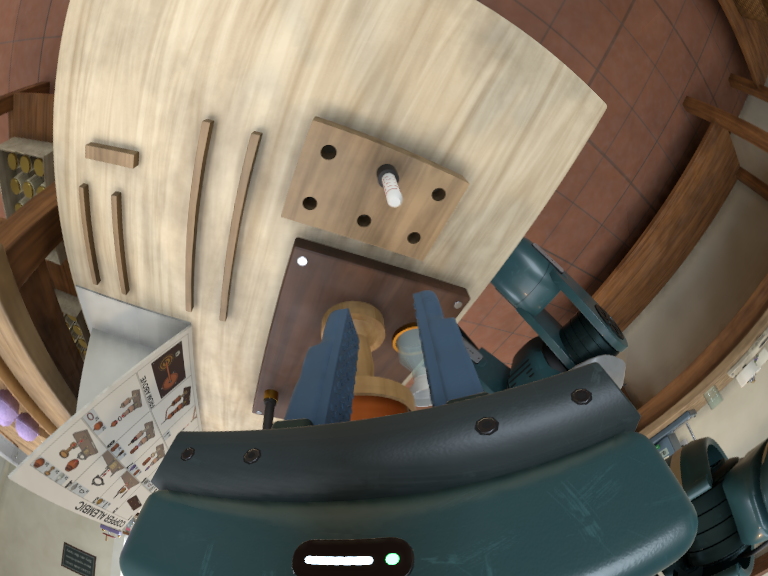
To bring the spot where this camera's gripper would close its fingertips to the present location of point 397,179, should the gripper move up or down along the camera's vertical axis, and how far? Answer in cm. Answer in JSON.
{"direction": "up", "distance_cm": 9.6}

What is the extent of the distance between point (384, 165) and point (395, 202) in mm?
52

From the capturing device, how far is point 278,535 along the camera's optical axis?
40mm

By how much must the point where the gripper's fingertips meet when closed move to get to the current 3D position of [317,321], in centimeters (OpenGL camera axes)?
(-7.2, -2.2, -18.1)

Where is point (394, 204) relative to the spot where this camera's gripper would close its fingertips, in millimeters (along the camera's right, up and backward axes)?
(6, 68, -42)

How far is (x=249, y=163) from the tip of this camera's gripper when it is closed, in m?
0.17

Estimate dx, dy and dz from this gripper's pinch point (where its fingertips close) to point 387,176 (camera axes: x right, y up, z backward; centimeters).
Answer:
(0.2, 9.5, -6.4)

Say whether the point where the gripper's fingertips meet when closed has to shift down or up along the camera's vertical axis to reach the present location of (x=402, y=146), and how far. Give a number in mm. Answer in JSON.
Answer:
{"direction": "up", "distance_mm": 131}

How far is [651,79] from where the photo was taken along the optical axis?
0.74m

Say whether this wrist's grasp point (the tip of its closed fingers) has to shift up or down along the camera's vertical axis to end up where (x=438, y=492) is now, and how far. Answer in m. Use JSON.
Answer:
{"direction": "down", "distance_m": 0.020}

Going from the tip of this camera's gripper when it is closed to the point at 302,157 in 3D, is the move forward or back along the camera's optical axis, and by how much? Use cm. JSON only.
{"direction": "forward", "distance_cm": 6.7}

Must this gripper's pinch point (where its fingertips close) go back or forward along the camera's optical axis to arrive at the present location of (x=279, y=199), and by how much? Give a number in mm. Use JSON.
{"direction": "forward", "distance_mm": 107}

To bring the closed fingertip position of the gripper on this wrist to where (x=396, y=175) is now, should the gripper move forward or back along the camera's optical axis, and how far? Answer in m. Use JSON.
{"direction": "forward", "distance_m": 0.071}

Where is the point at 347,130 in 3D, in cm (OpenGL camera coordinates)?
(-2.7, 11.8, -21.4)

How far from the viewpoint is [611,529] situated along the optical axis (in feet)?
0.09

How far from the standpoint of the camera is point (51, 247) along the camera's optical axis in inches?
9.69

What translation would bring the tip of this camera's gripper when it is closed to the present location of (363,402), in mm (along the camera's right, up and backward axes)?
(-16, -69, -68)

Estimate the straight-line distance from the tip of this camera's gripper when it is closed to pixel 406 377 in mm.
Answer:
292
